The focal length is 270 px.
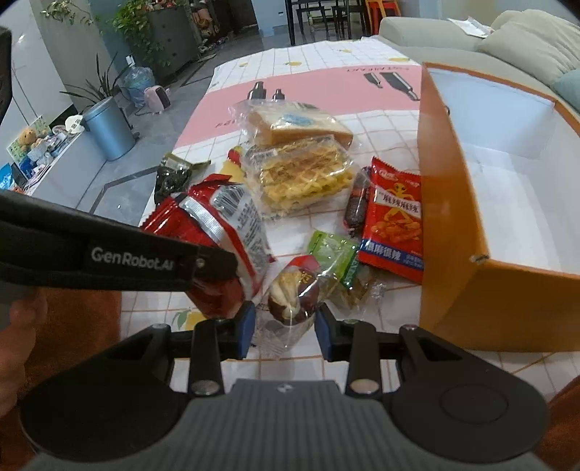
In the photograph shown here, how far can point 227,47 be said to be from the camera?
133.24 inches

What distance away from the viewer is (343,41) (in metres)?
0.785

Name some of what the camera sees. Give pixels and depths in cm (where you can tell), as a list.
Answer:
- sausage (357, 203): 24.7 cm
- green packet (334, 250): 21.4 cm
- metal bin (109, 127): 132.5 cm
- orange-red chip bag (395, 221): 23.3 cm
- clear-wrapped date pastry (294, 294)

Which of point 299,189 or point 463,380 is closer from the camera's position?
point 463,380

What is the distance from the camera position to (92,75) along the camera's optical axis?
4.644 ft

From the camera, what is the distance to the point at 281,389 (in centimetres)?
5.5

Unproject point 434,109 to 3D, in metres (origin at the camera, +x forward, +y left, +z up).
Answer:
(0.200, -0.134, 0.124)

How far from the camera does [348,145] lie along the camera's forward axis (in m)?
0.334

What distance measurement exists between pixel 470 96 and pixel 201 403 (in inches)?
15.27

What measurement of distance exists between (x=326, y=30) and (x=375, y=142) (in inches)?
159.92

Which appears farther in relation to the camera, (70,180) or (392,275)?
(70,180)

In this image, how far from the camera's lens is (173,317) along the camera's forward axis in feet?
0.769

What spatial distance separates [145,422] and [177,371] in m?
0.187

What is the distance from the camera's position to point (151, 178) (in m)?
1.189

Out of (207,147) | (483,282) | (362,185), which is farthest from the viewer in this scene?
(207,147)

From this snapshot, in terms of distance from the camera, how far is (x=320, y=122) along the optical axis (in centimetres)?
32.5

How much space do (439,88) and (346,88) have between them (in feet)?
0.846

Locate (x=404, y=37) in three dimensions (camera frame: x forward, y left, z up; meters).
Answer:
(0.736, -0.444, 0.790)
